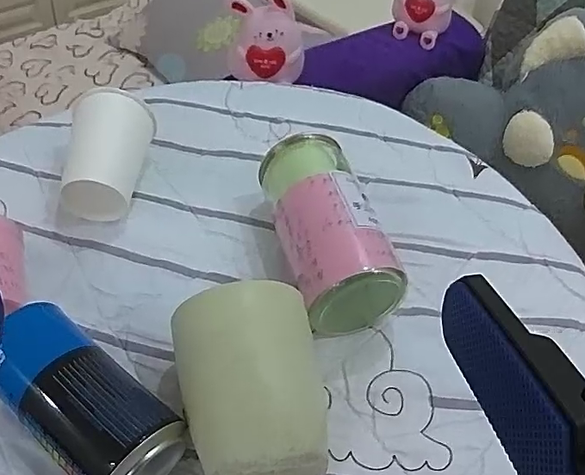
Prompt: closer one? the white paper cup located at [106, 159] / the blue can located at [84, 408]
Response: The blue can

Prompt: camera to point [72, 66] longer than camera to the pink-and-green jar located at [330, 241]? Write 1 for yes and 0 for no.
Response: 1

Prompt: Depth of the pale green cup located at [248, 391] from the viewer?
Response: About 24.9 centimeters

